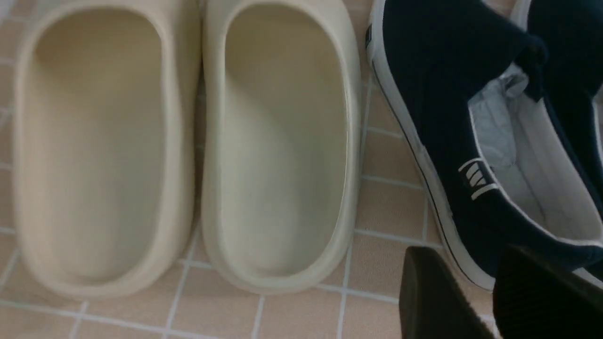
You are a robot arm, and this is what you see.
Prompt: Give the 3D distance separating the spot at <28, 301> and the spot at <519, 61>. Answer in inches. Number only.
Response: 13

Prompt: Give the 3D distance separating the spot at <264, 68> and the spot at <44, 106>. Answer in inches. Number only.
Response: 5

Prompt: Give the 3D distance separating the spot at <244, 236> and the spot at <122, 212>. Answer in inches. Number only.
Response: 3

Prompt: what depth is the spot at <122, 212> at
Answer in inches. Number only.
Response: 10

